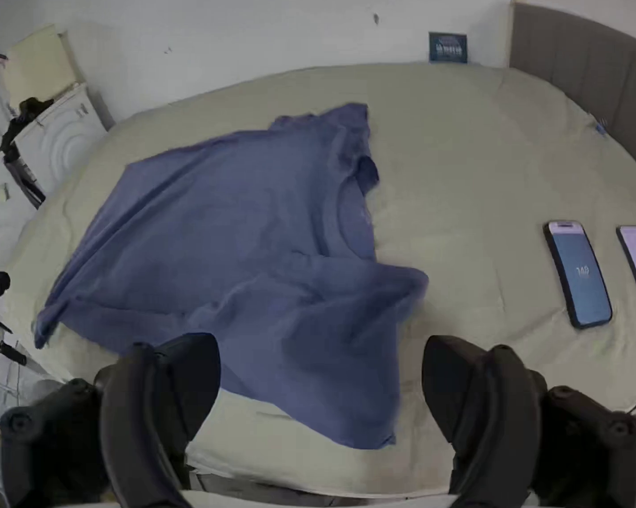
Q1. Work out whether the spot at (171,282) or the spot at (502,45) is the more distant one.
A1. The spot at (502,45).

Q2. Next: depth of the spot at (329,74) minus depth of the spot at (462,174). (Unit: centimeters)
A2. 40.5 centimeters.

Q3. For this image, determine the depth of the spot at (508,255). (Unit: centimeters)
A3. 24.3 centimeters.

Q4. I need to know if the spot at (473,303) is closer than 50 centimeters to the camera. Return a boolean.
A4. True

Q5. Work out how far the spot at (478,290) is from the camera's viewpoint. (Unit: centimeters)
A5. 23.1 centimeters.

